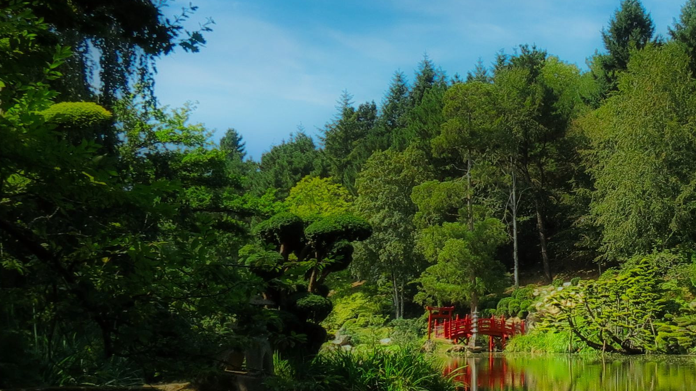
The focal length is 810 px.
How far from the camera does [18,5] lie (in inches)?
275

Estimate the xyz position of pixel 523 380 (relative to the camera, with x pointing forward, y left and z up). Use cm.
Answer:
(1743, -385, -407)

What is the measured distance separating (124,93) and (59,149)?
10.4m

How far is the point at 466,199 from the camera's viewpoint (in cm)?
3608

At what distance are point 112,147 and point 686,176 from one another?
23879 millimetres

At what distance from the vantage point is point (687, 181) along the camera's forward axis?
31160mm

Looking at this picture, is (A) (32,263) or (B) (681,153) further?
(B) (681,153)

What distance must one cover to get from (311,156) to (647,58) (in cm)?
2762

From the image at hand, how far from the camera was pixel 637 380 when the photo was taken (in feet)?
53.1

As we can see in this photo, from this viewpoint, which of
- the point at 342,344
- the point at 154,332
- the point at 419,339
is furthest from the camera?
the point at 419,339

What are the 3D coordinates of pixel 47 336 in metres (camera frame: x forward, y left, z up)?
(13.25, 4.36, -2.11)

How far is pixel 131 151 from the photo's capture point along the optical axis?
534 inches

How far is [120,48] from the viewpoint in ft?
51.7

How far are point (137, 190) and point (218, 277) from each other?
255 centimetres

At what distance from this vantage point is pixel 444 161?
131 feet

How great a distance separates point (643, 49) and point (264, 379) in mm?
31668

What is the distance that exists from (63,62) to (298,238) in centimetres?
546

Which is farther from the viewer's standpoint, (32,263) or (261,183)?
(261,183)

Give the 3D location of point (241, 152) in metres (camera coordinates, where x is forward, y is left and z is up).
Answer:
(70.64, 8.49, 3.64)

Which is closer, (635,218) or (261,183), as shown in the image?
(635,218)

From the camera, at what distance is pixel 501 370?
67.0 ft

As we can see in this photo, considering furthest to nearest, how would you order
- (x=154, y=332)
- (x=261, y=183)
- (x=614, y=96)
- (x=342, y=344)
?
(x=261, y=183) > (x=614, y=96) > (x=342, y=344) > (x=154, y=332)

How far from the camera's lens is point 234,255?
12521mm
